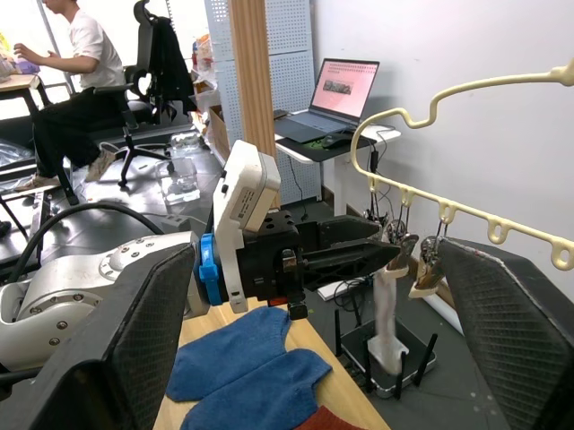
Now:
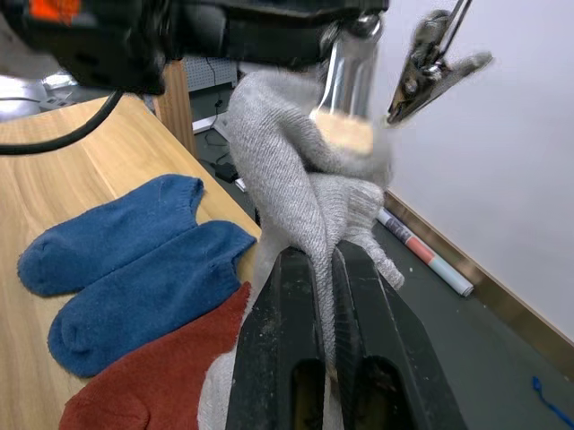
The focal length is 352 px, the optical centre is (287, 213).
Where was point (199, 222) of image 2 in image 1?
[287, 349]
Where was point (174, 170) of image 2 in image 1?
hidden
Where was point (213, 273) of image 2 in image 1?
[297, 396]
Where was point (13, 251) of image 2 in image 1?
hidden
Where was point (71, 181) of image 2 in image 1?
hidden
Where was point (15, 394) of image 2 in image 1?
out of view
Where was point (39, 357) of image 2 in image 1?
out of view
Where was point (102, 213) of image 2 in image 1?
[217, 337]
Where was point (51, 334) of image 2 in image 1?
out of view
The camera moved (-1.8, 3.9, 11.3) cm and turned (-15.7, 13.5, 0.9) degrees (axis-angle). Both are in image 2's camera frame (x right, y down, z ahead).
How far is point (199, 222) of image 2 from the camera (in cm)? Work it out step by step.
In image 1: (287, 349)
Lens distortion: small
Without the rotation = (287, 349) rotated by (15.7, -13.5, -0.9) degrees = (206, 249)
Disparity in y = 249 - 222 = 27 px
Pixels from centre = 249 - 213 = 36 px
Depth = (focal length · move down - pixels from centre · move ahead) / disparity = (352 · 3.9 - 36 · 11.3) / 27 = (1372.8 - 406.8) / 27 = 966 / 27 = 35.8 cm
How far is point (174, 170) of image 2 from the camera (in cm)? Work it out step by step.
In image 1: hidden, so can't triangulate
Depth by eye ≈ 40.1 cm
